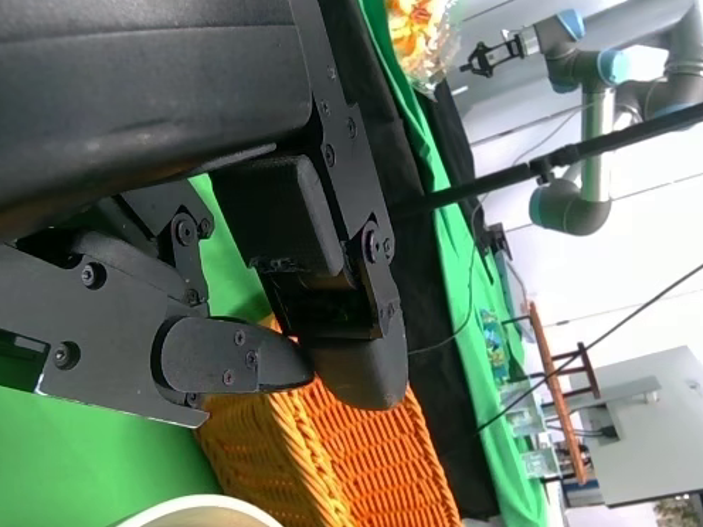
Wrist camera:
Between the spot at [209, 445] and the spot at [305, 241], what's the distance (cm)?
approx. 25.4 cm
depth of the spot at [305, 241] relative to the spot at [175, 94], how much more
Answer in cm.
approx. 4.1 cm
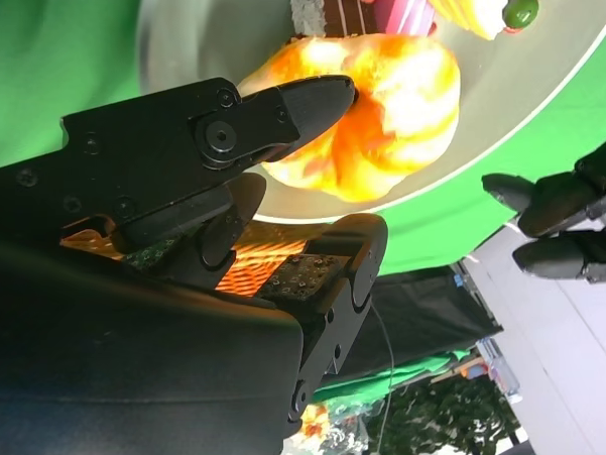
Between the spot at [571, 8] and the bread at [396, 114], what's the distance (cm)?
approx. 11.0 cm
depth of the spot at [580, 384] relative to the spot at [301, 450], how much more
Answer in cm.
approx. 126.0 cm
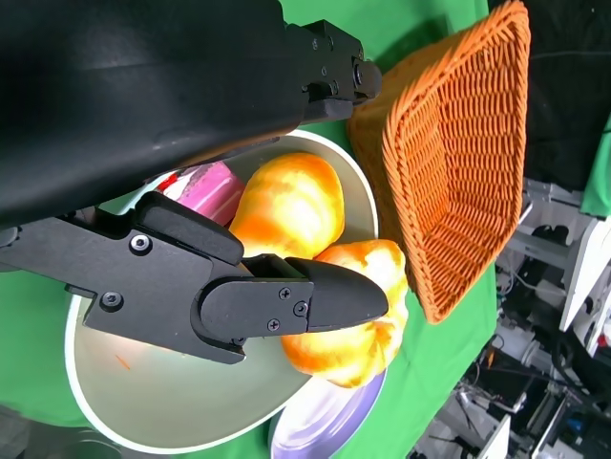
Between the basket at [459, 143] and the spot at [410, 316], what's the distance (cm)?
approx. 26.8 cm
depth of the spot at [582, 373] relative to the basket at [459, 143], how much more
Answer in cm.
approx. 136.7 cm
